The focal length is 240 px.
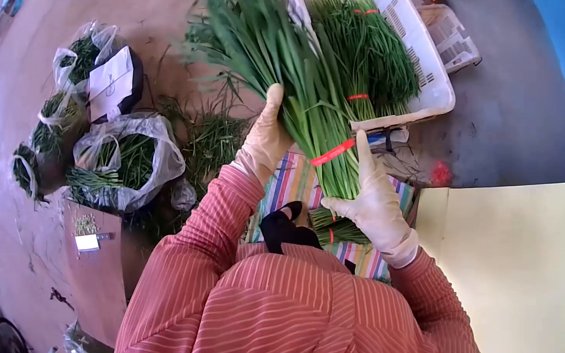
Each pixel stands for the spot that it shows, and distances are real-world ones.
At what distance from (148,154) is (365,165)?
3.317ft

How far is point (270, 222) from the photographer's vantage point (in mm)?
1117

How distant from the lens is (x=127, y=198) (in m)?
0.915

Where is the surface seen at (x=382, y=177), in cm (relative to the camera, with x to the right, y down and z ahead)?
(14.3, 0.3, 32.2)

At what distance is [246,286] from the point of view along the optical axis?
0.692ft

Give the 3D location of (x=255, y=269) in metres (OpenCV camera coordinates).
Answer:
(-0.031, 0.098, 0.237)

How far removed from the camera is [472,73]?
1410 mm

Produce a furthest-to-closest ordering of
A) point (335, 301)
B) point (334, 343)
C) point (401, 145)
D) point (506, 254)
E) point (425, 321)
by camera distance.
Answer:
point (401, 145) → point (506, 254) → point (425, 321) → point (335, 301) → point (334, 343)

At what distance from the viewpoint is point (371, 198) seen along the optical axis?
0.311m

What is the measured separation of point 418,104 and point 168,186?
1273 mm

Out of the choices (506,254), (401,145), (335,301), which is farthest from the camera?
(401,145)

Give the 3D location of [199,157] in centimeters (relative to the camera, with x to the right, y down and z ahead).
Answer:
(-44.8, -10.1, 122.4)

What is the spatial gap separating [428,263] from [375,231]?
9.8cm

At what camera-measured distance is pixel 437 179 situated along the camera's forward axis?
129.2 centimetres

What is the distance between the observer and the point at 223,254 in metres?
0.324

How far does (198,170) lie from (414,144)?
1311mm

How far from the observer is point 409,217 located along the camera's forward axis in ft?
4.289

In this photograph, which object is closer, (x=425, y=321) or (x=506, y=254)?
(x=425, y=321)

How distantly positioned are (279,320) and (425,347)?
0.523 ft

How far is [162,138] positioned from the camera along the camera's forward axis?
0.968 m

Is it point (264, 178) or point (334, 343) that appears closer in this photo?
point (334, 343)

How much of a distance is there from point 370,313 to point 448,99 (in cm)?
73.1

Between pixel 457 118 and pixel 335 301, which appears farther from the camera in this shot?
pixel 457 118
